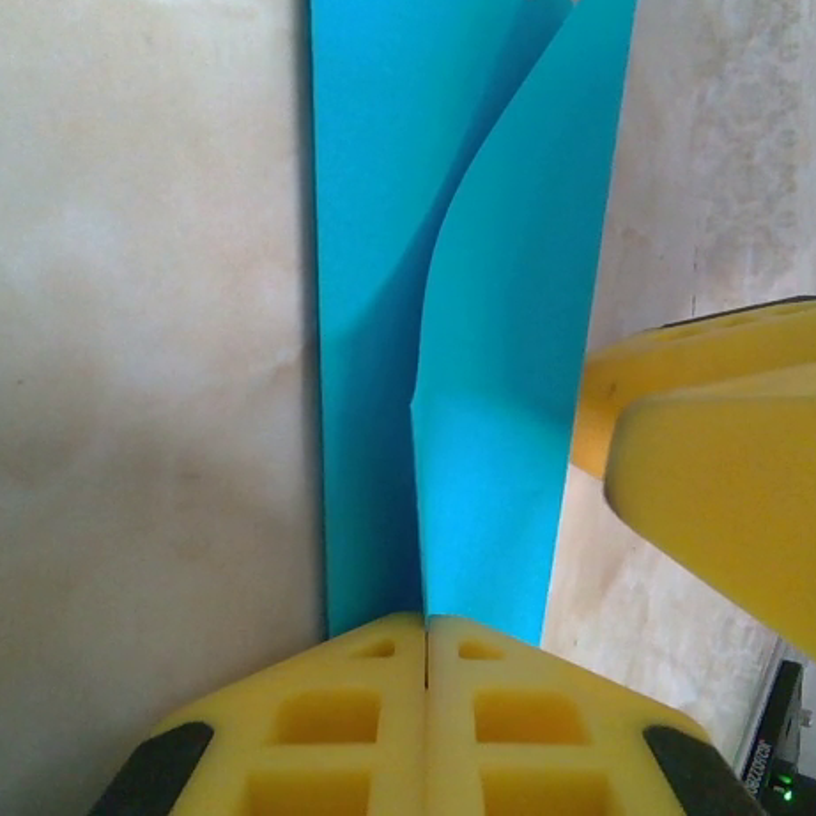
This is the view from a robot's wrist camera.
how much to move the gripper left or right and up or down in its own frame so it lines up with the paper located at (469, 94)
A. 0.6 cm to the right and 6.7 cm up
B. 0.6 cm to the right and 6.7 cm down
A

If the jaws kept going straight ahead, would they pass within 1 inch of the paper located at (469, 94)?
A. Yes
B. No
B

